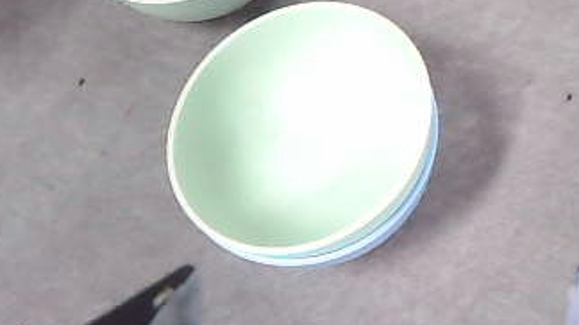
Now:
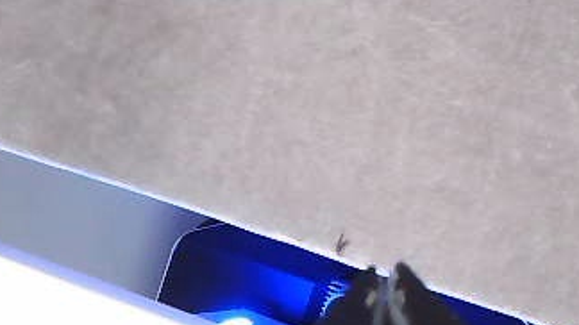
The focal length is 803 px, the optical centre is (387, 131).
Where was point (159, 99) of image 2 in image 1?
out of view
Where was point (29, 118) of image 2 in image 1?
out of view
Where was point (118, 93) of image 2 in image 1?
out of view
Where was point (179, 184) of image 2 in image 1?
out of view
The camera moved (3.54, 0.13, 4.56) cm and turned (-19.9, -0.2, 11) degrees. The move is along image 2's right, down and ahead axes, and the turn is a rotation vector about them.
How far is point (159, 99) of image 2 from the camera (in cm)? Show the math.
Same point in image 1: out of view, so can't triangulate
Estimated depth: about 38.7 cm
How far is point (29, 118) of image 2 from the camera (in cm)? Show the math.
Same point in image 1: out of view, so can't triangulate
Estimated depth: about 40.3 cm
